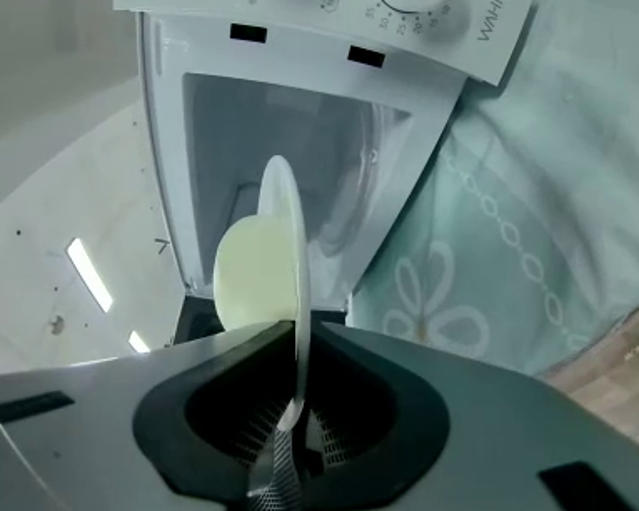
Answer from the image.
[request] The surface at (469, 283) is it farther from camera than the surface at (518, 174)? Reply YES or NO.
[reply] YES.
[request] How far back from the lens is the surface at (186, 393)? Answer in a sentence.
[reply] I'd estimate 6.0 centimeters.
[request] From the camera, how far is the surface at (399, 231)? Tell me briefly.
[reply] About 27.2 centimeters.
[request] what depth is the surface at (299, 17) at
Tell me briefly.
[reply] Roughly 9.0 centimeters from the viewpoint.
[request] Let me know the depth of the surface at (477, 207). Tell me briefly.
[reply] Roughly 16.5 centimeters.
[request] Find the distance between the surface at (526, 72) and the camera. Answer in a sentence.
[reply] It's 10.6 centimeters away.
[request] Measure the surface at (399, 231) to the surface at (469, 283), straight line. Answer in a sentence.
[reply] My estimate is 11.1 centimeters.
